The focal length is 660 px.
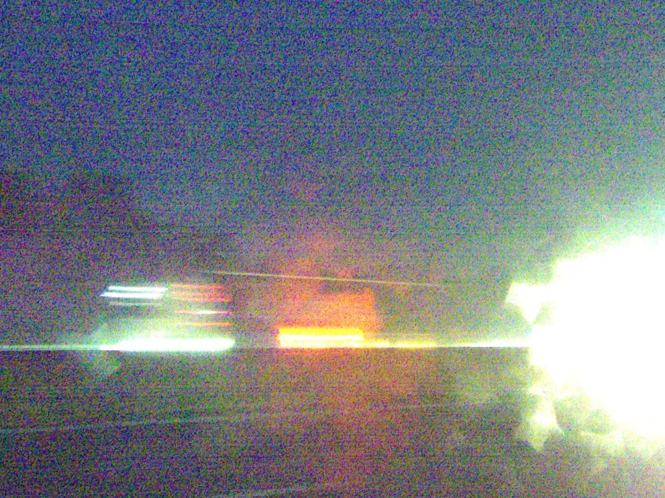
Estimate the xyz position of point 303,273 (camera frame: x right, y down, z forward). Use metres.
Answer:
(-1.33, 1.20, 32.72)

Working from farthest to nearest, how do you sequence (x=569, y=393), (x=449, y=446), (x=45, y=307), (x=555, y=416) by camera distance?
1. (x=45, y=307)
2. (x=569, y=393)
3. (x=555, y=416)
4. (x=449, y=446)

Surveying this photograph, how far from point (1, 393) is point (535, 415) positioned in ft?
23.8

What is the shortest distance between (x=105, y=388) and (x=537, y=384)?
7.97 metres

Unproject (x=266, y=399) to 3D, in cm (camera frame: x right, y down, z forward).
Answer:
(-101, 227, 1029)

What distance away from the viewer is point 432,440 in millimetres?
7442

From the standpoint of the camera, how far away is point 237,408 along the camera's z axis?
974cm

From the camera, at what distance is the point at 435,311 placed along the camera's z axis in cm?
3579

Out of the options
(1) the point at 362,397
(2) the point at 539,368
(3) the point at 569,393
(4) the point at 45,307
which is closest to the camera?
(1) the point at 362,397

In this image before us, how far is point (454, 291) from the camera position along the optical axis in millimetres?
36779

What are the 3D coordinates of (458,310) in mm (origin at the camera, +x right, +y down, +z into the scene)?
(7068, 3291, 36288)

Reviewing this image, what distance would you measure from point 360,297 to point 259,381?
930 inches

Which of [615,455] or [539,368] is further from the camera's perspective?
[539,368]

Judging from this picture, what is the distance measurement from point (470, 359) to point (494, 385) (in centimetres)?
66

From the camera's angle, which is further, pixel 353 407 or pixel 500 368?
pixel 500 368

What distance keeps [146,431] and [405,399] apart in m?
4.75

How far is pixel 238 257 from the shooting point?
31.6 metres

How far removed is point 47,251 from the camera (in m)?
51.9

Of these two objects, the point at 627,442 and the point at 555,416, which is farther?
the point at 555,416

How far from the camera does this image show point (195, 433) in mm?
7783

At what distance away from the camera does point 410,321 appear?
35.0m

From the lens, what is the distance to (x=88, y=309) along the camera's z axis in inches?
2232

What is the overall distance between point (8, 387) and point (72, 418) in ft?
3.49
